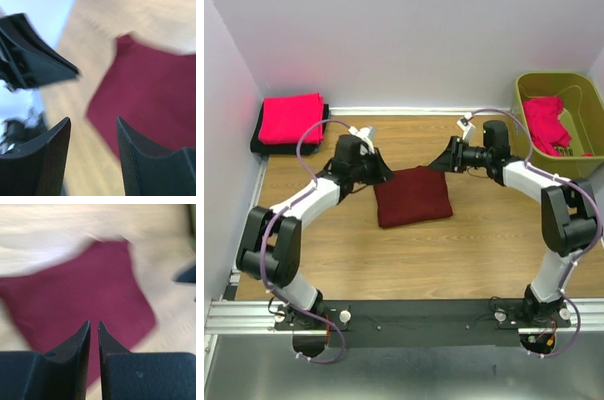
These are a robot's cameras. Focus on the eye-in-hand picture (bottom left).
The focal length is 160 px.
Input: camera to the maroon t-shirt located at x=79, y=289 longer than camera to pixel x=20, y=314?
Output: yes
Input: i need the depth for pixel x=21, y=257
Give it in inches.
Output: 8.6 inches
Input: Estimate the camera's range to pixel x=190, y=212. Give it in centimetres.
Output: 48.4 centimetres
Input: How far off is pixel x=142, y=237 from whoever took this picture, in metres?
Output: 0.359 metres
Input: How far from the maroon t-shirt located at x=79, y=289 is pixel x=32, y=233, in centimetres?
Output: 10.4 centimetres
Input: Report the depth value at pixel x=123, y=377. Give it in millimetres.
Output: 30 millimetres
